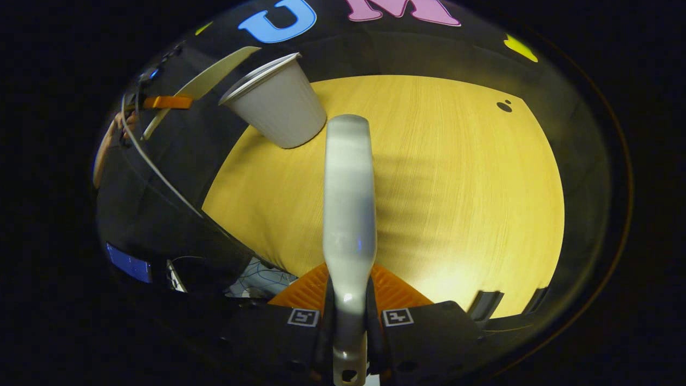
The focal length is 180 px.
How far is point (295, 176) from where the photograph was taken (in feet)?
1.24

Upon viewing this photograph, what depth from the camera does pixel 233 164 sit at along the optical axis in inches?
19.83

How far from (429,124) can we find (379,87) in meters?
0.23

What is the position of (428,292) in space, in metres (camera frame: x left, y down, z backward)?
(-0.131, 0.172, -0.201)

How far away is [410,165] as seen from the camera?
0.29 meters

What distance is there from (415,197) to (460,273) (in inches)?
6.48

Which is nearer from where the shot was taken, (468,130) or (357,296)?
(357,296)

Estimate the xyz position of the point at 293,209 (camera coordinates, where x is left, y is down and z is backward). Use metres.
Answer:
(0.102, 0.039, -0.344)

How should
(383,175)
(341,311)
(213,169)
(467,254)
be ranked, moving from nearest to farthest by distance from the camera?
(341,311)
(467,254)
(383,175)
(213,169)

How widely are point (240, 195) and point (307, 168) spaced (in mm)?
229

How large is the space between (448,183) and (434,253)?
0.13m

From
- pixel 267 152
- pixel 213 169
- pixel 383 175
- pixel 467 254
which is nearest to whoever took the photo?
pixel 467 254

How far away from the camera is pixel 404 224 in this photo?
259 millimetres

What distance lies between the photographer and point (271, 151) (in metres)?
0.45

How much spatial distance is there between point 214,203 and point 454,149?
69.4 centimetres

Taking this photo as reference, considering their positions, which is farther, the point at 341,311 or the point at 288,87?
the point at 288,87

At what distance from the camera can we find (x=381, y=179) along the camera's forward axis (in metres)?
0.30

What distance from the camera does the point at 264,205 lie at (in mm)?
377

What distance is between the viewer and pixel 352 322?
3.11 inches

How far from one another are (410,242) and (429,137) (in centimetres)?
23.3

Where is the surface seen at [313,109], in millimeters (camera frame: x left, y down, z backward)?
(65, -212, -340)

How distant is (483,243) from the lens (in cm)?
19.8
